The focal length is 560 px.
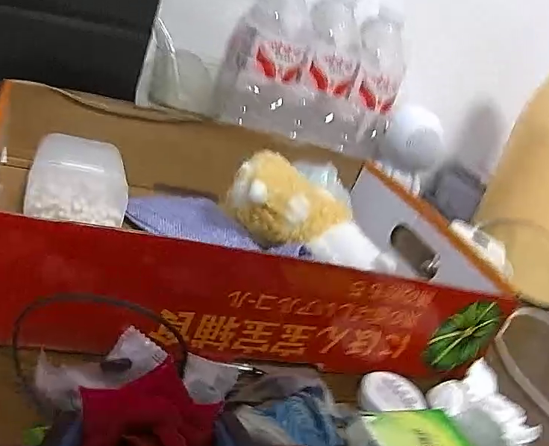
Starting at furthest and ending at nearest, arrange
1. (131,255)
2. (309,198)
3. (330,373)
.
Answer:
(309,198) > (330,373) > (131,255)

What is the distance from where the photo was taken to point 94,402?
0.134 metres

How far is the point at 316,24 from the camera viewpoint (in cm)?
56.3

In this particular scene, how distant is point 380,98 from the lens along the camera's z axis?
598 millimetres

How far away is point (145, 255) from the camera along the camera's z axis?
0.224 metres

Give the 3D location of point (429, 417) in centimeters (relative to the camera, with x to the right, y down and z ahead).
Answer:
(8.3, 9.6, 26.7)

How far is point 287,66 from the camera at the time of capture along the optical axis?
0.545m

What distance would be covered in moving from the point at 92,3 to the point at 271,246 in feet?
0.768

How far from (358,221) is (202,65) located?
22.4 cm

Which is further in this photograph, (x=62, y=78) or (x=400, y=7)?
(x=400, y=7)

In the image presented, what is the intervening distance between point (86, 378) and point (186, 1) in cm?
44.1

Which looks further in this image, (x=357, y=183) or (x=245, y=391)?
(x=357, y=183)

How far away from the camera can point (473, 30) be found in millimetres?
663

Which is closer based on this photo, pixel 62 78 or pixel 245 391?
pixel 245 391

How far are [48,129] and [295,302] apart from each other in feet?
0.814

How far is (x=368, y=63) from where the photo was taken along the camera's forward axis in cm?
58.6

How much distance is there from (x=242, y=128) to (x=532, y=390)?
313 millimetres

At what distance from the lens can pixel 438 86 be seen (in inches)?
26.90

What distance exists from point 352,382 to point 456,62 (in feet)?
1.682

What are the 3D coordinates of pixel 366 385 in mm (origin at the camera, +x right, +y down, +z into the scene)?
(53, 87, 295)

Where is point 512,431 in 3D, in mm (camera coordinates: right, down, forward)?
(132, 104, 263)

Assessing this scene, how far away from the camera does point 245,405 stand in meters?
0.222

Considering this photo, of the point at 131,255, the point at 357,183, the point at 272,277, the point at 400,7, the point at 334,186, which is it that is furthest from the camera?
the point at 400,7
